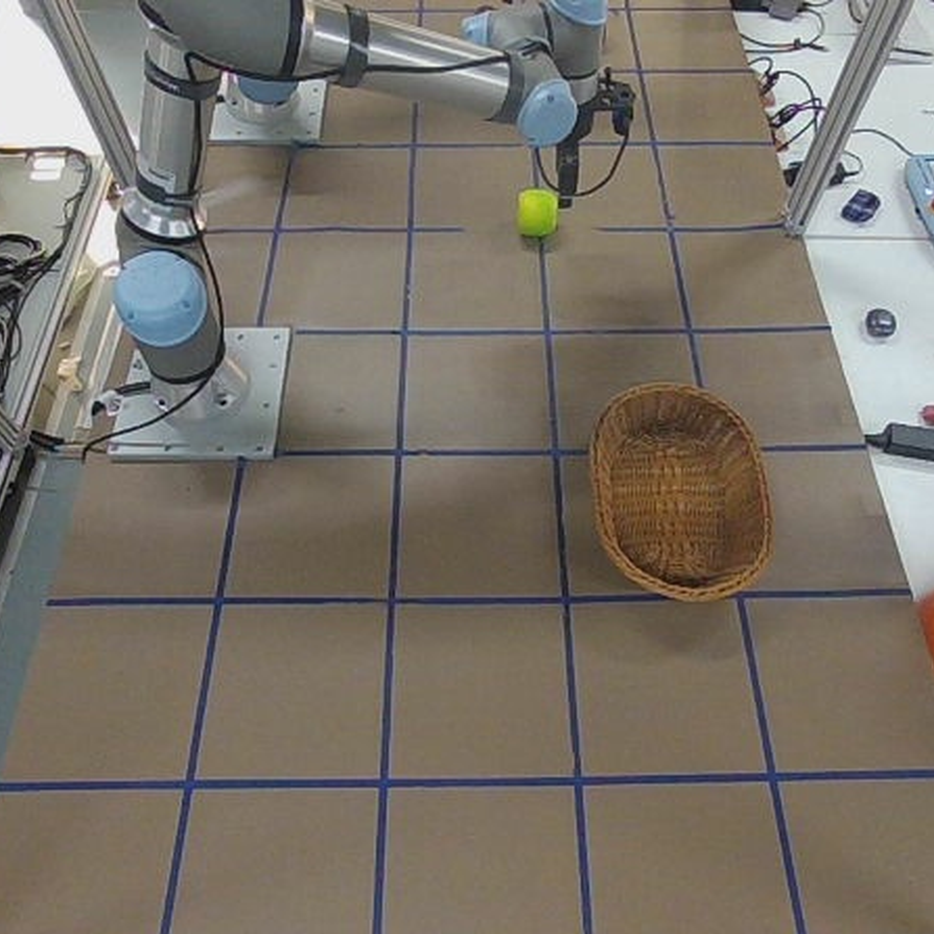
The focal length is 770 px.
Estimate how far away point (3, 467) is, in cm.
194.5
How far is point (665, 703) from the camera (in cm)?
98.8
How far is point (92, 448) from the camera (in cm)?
119.4
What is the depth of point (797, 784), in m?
0.939
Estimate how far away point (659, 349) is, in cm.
127.7
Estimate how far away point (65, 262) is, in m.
2.300
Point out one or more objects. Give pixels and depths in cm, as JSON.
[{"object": "blue checkered pouch", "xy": [861, 205], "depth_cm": 152.9}, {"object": "aluminium frame post", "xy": [878, 42], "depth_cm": 109.8}, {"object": "wicker basket", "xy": [684, 510], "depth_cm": 111.1}, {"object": "black power adapter", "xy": [912, 439], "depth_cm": 125.7}, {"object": "dark round puck", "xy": [878, 322], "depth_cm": 138.7}]
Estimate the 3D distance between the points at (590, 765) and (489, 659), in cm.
18.4
